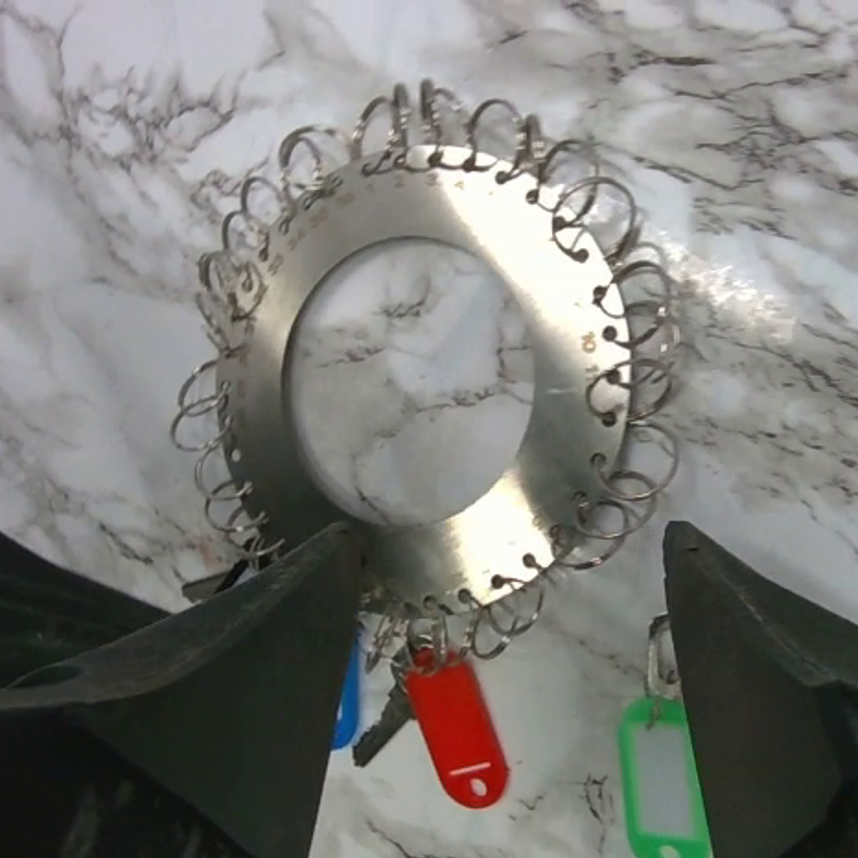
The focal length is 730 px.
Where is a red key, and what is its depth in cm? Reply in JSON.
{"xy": [450, 707], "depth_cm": 21.4}
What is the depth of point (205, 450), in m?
0.252
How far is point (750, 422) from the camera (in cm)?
18.3
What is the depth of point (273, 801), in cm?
10.1
